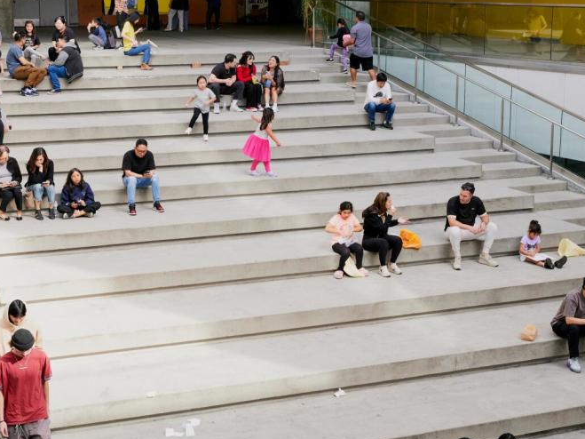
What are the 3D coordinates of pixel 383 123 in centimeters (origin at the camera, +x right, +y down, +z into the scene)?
(155, -162, 1685)

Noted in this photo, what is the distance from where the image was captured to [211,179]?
14.0 meters

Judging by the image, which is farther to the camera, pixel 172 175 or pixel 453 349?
pixel 172 175

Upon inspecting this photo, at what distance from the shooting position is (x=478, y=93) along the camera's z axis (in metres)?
17.3

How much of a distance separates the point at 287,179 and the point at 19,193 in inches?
147

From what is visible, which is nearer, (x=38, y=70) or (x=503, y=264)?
(x=503, y=264)

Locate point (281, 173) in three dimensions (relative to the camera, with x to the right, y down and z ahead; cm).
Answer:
(-15, -66, 1443)

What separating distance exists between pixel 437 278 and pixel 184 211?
341 centimetres

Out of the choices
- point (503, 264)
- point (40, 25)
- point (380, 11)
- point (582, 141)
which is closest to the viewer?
point (503, 264)

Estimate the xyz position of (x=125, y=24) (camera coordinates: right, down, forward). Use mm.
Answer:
(-3058, -3571, 18238)

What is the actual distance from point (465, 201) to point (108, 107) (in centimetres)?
641

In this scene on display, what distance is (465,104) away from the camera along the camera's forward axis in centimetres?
1756

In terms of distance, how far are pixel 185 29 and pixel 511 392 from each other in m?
19.3

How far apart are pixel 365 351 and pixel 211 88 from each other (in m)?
7.40

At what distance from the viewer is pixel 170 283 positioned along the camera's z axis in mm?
11329

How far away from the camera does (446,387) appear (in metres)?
10.1

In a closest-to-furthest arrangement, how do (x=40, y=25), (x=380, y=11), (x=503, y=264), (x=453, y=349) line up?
(x=453, y=349) < (x=503, y=264) < (x=380, y=11) < (x=40, y=25)

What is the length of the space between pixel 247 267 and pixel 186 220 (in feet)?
4.42

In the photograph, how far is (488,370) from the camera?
1052 cm

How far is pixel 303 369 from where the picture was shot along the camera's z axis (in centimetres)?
985

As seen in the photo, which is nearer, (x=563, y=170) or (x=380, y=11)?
(x=563, y=170)

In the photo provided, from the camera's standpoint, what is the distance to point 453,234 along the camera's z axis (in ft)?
40.6

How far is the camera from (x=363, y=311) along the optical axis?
11.1 m
